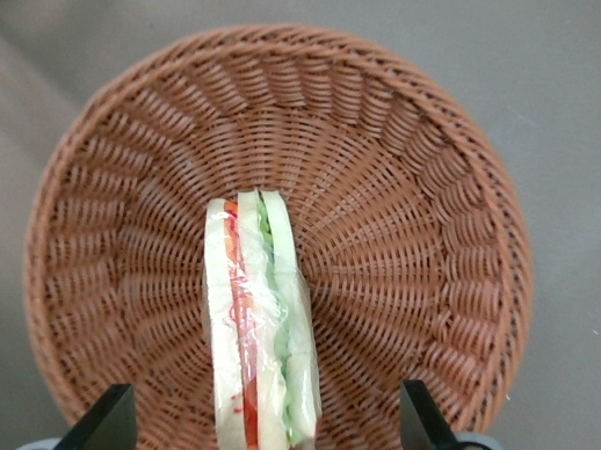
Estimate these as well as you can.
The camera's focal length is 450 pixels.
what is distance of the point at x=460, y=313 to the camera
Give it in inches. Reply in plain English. About 10.9 inches from the camera.
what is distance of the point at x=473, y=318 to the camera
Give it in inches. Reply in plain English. About 10.4 inches from the camera.
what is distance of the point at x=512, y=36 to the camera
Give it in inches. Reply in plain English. About 11.5 inches from the camera.
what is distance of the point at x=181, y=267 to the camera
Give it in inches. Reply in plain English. About 12.0 inches from the camera.
